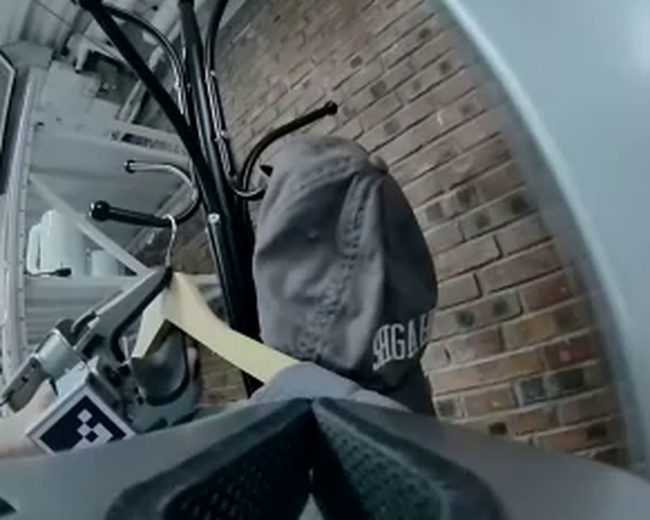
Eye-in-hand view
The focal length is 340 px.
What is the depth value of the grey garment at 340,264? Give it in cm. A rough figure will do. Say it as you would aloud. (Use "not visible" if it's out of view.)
Twenty-two centimetres

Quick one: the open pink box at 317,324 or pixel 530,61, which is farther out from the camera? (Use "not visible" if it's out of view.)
not visible

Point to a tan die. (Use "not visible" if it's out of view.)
not visible

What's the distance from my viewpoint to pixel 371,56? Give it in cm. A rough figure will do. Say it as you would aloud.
Eighty-two centimetres

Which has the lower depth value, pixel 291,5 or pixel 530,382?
Pixel 530,382

